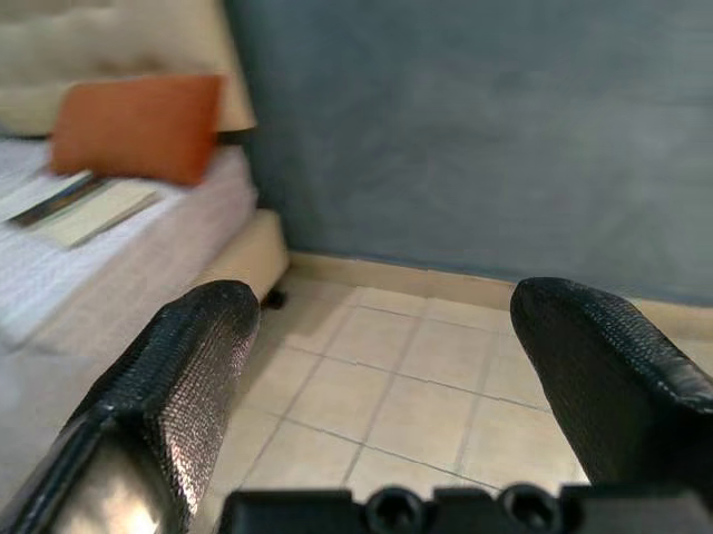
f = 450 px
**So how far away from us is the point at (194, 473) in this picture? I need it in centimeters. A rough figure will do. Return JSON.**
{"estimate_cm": 7}

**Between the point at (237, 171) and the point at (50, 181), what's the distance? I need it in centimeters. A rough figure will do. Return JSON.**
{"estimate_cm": 42}

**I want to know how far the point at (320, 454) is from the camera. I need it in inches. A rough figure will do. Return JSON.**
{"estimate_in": 35}

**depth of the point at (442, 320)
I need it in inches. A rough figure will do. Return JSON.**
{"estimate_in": 44}

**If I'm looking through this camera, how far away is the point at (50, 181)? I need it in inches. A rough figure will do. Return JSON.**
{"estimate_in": 40}

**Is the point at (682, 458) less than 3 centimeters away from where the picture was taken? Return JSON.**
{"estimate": false}

